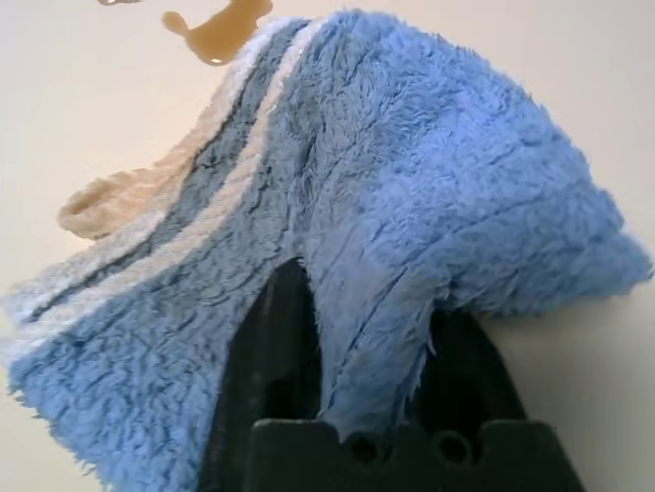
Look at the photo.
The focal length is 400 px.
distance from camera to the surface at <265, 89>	13 cm.
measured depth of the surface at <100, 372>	12 cm.
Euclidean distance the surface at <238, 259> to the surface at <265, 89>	5 cm.
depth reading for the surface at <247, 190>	13 cm.
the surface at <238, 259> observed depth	12 cm.
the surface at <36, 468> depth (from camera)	12 cm.
